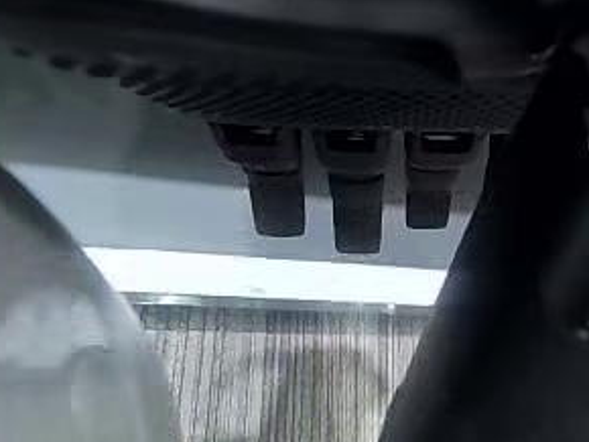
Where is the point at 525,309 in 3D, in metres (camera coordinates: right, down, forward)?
(0.025, 0.010, 0.063)

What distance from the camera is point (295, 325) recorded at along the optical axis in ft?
2.374

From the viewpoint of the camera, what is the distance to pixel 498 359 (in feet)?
0.219

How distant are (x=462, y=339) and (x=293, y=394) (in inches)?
25.72

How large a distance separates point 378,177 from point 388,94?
0.089 meters

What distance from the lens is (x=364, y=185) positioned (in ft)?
0.551

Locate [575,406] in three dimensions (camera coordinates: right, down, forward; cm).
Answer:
(3.0, 2.0, 6.1)

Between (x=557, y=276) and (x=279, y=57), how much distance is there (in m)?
0.038

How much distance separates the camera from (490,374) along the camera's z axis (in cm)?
6.8

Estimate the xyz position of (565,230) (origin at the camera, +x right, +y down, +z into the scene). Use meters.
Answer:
(0.027, 0.001, 0.057)

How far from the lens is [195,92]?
0.084 m

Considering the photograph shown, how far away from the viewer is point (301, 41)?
2.55 inches

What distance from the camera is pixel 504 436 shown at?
68 millimetres

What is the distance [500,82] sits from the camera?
71mm

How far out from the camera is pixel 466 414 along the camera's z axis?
0.235ft
